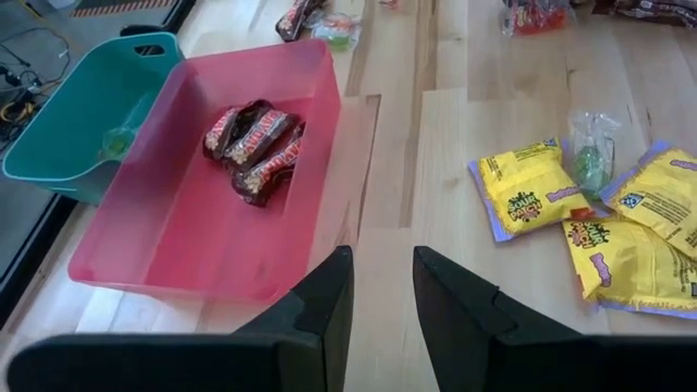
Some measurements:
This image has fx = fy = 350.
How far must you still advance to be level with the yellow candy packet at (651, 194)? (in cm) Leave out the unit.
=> 12.9
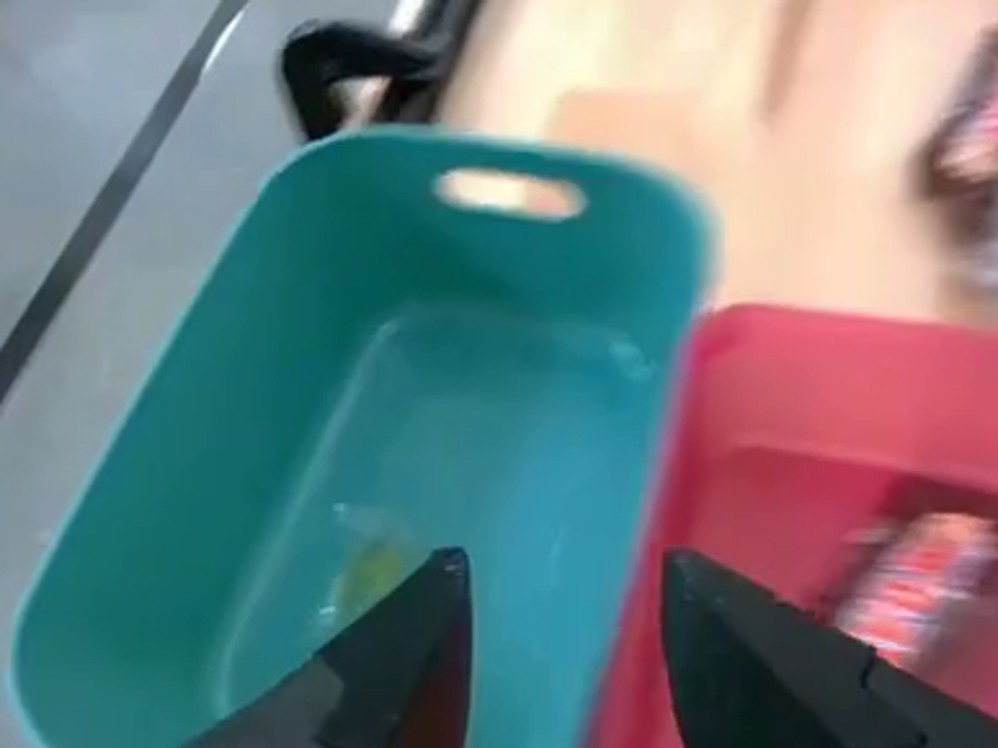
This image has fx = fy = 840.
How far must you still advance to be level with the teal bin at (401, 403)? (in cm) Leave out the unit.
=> 19.4
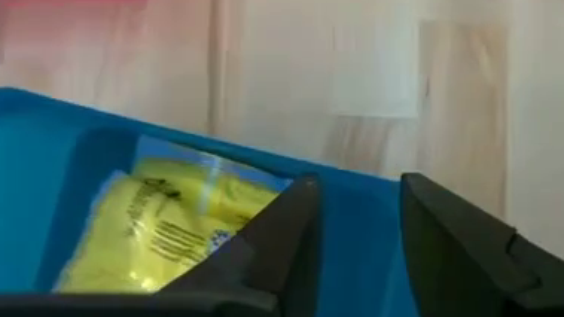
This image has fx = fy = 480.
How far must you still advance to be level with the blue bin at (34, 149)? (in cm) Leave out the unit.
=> 9.3
